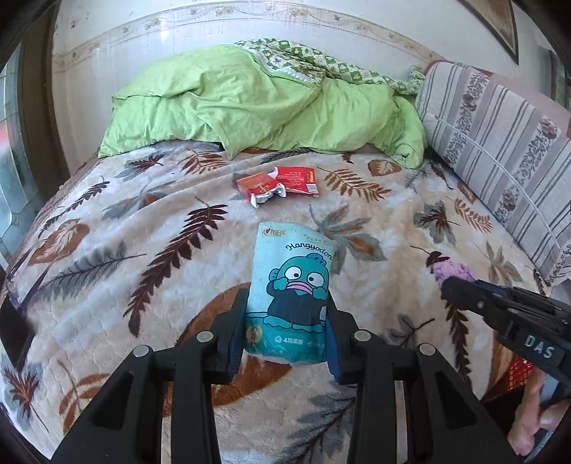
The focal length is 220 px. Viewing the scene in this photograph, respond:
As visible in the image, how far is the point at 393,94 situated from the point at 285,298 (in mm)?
908

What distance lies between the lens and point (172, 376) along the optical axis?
6.3 centimetres

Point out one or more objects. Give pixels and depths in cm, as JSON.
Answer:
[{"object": "bed", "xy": [107, 250], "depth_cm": 23.3}, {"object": "teal tissue packet", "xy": [291, 286], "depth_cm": 10.0}, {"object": "green duvet", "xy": [268, 104], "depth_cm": 49.9}]

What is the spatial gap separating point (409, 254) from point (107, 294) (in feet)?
1.344

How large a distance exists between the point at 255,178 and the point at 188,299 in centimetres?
24.2

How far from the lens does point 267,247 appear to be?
0.376 feet

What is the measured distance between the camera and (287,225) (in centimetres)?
12.3

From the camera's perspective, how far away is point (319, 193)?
1.311 ft

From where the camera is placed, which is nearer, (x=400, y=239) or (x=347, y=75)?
(x=400, y=239)

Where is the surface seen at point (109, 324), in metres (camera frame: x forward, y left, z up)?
(0.163, 0.185, -0.092)

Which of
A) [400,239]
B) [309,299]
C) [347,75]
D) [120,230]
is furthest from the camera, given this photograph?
[347,75]

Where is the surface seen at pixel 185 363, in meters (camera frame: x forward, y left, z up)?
(0.061, 0.034, -0.043)

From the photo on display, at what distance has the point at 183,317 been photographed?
191mm

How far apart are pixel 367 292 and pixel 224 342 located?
0.660ft

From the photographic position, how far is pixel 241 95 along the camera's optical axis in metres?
0.463

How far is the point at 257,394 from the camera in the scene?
0.145 m

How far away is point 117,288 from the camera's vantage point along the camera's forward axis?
197 mm

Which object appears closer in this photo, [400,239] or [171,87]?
[400,239]
